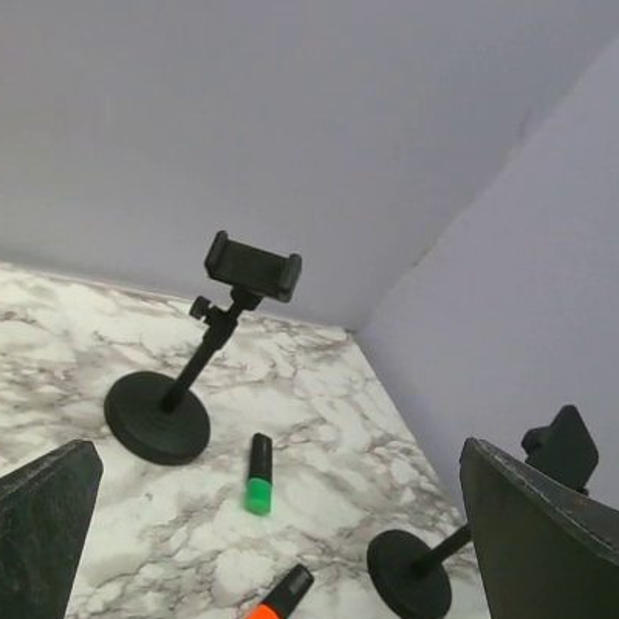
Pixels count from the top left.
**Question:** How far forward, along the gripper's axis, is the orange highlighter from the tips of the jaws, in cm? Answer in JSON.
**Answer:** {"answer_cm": 10.4}

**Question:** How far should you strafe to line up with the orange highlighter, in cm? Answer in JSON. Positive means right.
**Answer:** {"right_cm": -2.0}

